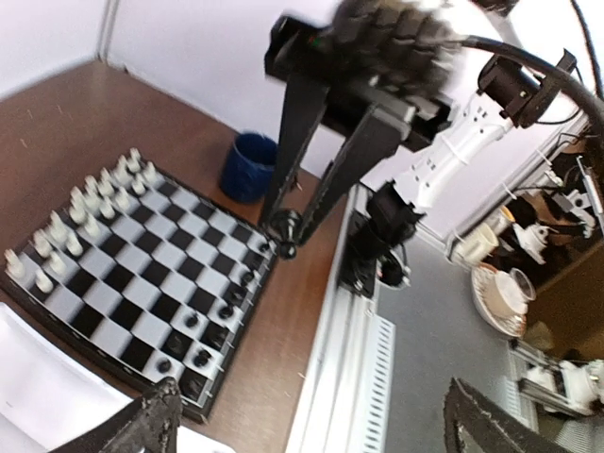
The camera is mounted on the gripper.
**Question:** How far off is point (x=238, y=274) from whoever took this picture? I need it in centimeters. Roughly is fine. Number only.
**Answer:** 40

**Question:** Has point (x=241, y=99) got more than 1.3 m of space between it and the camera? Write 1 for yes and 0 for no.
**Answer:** 0

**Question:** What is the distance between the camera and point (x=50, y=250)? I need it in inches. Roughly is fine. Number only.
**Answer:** 11

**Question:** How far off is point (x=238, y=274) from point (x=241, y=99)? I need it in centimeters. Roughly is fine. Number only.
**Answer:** 43

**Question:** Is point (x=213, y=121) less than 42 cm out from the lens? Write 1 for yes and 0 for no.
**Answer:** 0

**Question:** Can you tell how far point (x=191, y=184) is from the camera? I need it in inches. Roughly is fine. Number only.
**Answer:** 19

